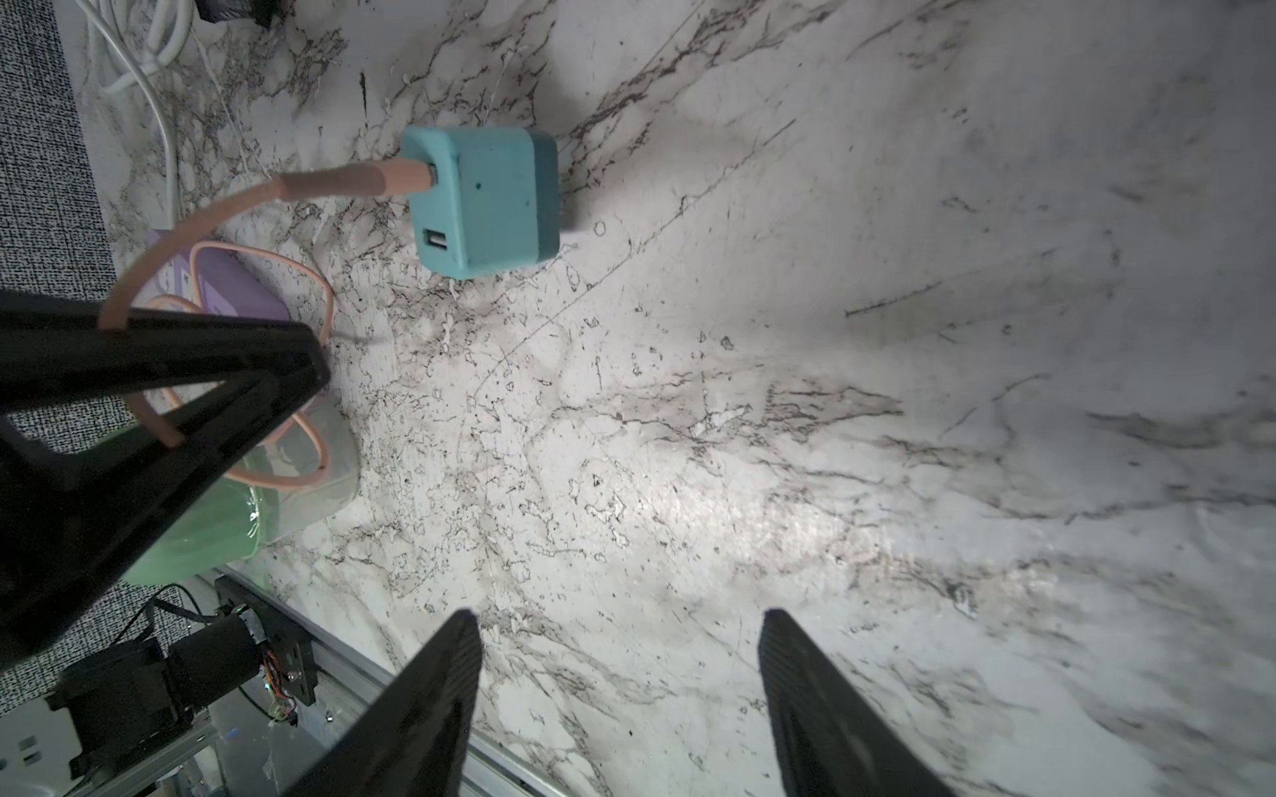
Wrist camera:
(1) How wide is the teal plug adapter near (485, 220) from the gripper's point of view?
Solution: 1.9 inches
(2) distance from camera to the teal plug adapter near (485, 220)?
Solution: 5.7 inches
